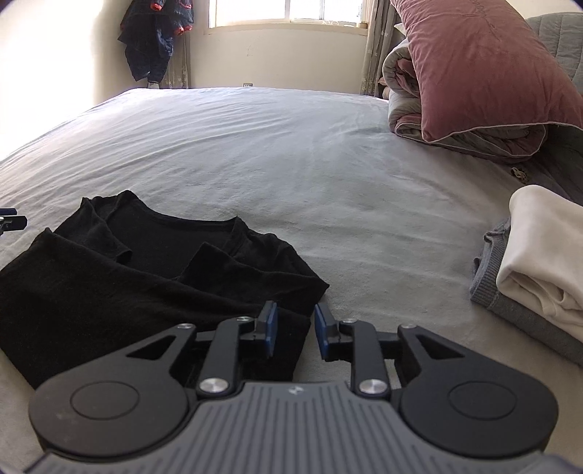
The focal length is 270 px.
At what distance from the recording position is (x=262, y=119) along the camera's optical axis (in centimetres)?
66.2

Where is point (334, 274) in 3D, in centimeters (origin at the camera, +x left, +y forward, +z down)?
(-3.7, 24.7, 3.0)

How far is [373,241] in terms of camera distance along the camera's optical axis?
0.285 meters

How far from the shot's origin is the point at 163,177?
1.273ft

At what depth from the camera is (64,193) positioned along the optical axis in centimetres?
35.1

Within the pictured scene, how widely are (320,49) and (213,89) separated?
120.2cm

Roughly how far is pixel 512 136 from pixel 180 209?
0.784 metres

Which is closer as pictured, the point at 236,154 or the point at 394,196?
the point at 394,196

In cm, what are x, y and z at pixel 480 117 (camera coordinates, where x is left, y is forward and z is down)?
(-36.2, 39.2, -24.0)

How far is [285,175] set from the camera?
1.311 ft

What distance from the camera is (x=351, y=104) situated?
0.895 m

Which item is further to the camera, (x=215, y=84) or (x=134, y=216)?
(x=215, y=84)

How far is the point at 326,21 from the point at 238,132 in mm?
1994

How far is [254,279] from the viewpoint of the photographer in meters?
0.200

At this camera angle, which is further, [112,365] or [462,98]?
[462,98]

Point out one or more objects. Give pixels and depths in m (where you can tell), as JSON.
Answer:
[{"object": "black shirt", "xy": [153, 276], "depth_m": 0.191}, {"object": "folded grey knit", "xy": [510, 302], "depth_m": 0.187}, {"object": "folded cream garment", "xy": [543, 255]}]

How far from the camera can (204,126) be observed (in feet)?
2.013

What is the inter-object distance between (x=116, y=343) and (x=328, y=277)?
18.6 centimetres
